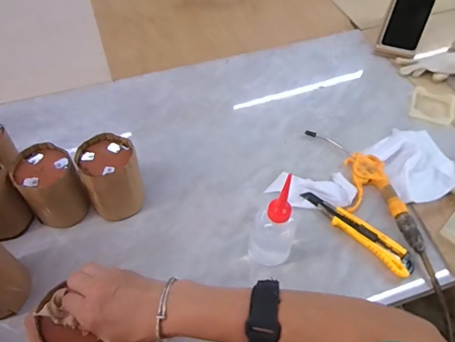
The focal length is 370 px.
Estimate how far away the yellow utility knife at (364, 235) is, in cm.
56.2
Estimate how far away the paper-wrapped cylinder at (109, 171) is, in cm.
56.8
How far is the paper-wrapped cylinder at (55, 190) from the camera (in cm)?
55.8
